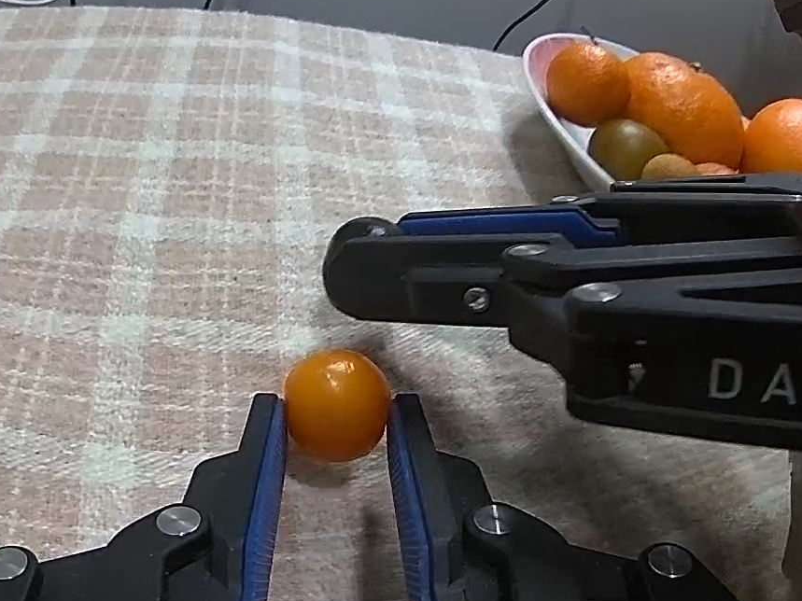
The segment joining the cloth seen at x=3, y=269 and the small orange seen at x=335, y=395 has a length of 0.105 meters.
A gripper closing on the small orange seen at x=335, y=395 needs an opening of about 0.021 meters.
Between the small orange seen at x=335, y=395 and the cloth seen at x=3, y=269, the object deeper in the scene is the cloth.
